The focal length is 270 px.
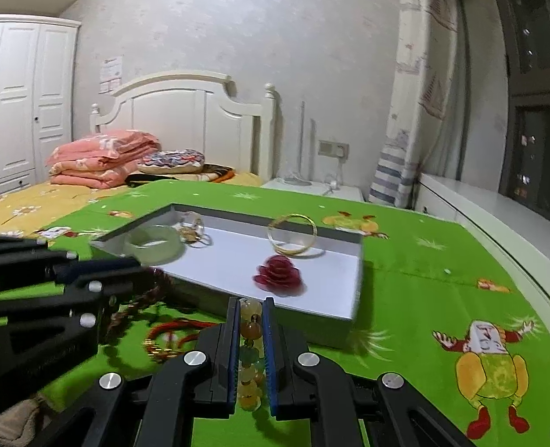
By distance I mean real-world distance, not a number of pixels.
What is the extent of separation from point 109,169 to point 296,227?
139.5 centimetres

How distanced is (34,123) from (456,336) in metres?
2.774

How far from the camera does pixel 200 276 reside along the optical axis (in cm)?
27.8

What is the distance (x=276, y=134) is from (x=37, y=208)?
1.381m

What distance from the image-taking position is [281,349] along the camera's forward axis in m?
0.080

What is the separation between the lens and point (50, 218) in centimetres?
83.4

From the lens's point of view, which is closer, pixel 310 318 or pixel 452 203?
pixel 310 318

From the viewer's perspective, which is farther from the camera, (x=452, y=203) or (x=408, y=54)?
(x=408, y=54)

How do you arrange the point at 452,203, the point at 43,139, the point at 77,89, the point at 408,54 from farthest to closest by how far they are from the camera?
the point at 77,89 → the point at 43,139 → the point at 408,54 → the point at 452,203

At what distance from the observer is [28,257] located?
10.7 centimetres

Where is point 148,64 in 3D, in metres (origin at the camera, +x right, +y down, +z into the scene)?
(-0.895, -1.198, 1.596)

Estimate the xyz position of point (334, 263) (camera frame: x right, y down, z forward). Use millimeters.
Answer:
(72, 47, 322)

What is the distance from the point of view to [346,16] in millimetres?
1219

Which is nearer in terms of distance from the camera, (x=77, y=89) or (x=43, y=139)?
(x=43, y=139)

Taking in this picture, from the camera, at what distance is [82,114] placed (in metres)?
1.873

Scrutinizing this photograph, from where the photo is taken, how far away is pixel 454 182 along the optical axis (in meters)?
0.855

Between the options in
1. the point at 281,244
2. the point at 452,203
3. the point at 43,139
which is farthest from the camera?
the point at 43,139

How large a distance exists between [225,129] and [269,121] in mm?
287

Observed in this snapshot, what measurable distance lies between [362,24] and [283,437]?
1.773 m

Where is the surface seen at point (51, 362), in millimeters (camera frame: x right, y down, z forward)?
(-81, 50, 63)

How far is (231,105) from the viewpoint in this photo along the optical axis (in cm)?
151.7

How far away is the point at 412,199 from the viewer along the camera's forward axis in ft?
3.228

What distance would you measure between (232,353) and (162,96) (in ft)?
6.313
